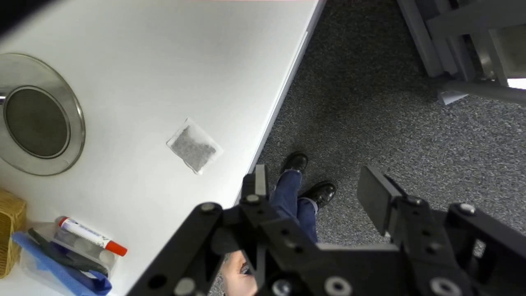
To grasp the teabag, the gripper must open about 8 cm.
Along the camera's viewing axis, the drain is 53 cm out.
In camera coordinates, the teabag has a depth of 50 cm.
